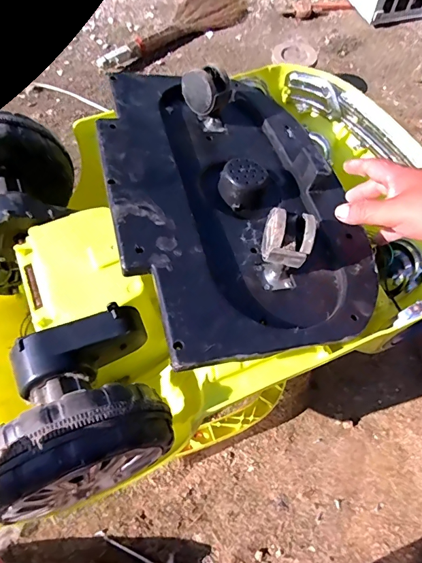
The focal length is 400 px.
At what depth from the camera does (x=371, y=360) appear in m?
0.83

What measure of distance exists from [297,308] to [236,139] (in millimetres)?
265

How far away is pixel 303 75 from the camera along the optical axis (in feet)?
2.02

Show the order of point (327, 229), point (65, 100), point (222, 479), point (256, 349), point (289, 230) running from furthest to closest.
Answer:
1. point (65, 100)
2. point (222, 479)
3. point (327, 229)
4. point (289, 230)
5. point (256, 349)

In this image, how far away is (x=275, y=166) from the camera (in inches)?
20.22

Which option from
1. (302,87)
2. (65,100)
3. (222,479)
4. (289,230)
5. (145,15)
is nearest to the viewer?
(289,230)

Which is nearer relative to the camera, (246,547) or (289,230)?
(289,230)

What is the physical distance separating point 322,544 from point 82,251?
62.2cm

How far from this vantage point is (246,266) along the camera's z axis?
16.16 inches

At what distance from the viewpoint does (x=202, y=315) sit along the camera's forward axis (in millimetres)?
353

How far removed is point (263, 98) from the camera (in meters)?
0.58

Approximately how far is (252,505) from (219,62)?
1.25 metres

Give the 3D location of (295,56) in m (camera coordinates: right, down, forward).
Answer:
(0.229, -0.612, 1.101)

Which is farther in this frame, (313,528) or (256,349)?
(313,528)

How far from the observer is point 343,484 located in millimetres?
701

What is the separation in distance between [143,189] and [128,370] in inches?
10.45

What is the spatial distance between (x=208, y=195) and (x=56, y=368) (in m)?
0.25

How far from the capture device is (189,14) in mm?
1341

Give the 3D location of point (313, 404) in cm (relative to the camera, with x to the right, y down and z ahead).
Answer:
(20.3, 24.3, 76.9)

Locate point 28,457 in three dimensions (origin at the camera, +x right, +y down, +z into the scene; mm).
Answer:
(-133, 130, 289)

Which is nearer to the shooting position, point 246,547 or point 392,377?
point 246,547

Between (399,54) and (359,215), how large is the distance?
1.27m

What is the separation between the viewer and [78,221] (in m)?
0.49
